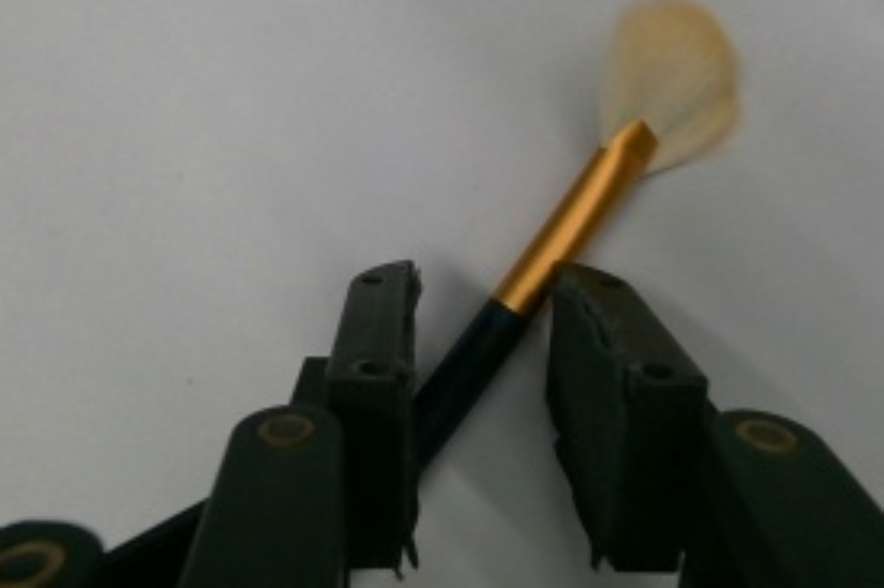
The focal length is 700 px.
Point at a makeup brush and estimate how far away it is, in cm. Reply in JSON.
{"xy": [667, 94], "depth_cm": 11.0}
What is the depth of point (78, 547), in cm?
5.7
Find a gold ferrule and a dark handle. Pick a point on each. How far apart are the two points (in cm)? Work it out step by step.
Gold ferrule: pixel (615, 168), depth: about 10.8 cm
Dark handle: pixel (451, 393), depth: about 10.8 cm
Difference across the image: about 4.3 cm
Depth difference = 10.8 - 10.8 = 0.0 cm
Total distance = sqrt(difference across the image^2 + depth difference^2) = sqrt(4.3^2 + 0.0^2) = 4.3 cm
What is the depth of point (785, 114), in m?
0.11
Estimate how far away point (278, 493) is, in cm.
5.9
